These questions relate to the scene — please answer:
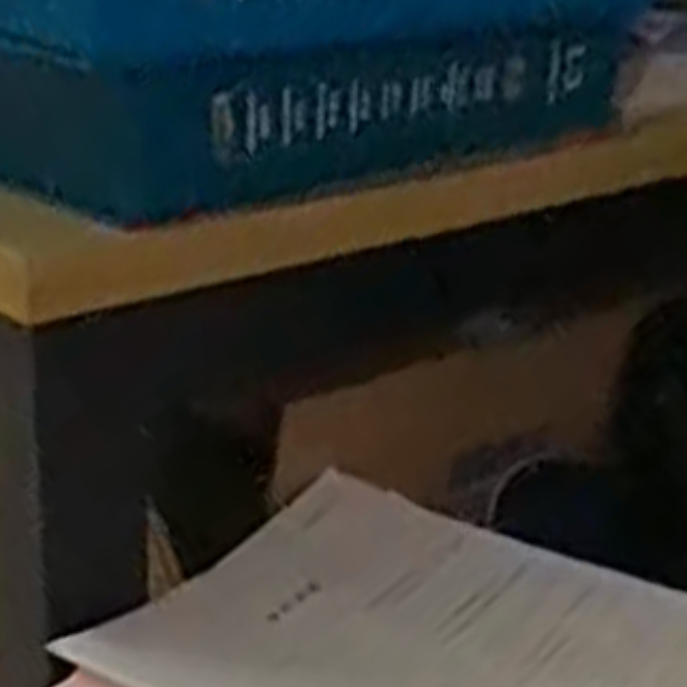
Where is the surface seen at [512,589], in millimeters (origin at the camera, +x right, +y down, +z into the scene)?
(73, 106, 653)

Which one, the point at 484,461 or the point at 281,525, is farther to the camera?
the point at 484,461

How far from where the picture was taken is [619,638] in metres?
0.621

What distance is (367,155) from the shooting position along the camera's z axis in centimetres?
66.7

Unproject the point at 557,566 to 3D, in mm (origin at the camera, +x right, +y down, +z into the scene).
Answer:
(95, 98, 671)

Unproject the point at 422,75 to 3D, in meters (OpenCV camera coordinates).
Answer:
(0.034, -0.112, 0.664)

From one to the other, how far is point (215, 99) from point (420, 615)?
8.79 inches

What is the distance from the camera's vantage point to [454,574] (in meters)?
0.659

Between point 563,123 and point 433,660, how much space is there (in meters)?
0.275

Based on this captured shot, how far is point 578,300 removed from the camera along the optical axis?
787 millimetres

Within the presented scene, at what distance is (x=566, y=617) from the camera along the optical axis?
632 mm

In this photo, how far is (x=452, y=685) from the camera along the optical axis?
58.4cm

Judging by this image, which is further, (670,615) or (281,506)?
(281,506)

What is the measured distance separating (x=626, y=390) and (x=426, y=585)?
8.72 inches

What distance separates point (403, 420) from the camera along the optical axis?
30.37 inches

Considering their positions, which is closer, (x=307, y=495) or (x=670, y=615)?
(x=670, y=615)

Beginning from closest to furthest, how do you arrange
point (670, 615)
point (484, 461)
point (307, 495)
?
point (670, 615), point (307, 495), point (484, 461)

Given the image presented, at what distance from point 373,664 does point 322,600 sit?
0.050 m

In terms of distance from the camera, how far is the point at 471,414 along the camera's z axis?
0.791 metres

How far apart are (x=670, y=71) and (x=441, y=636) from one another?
1.148 feet

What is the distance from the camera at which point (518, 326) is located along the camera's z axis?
78.0 centimetres

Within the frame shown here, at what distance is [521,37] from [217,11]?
17.3 centimetres

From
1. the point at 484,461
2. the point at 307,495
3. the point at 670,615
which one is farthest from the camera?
the point at 484,461
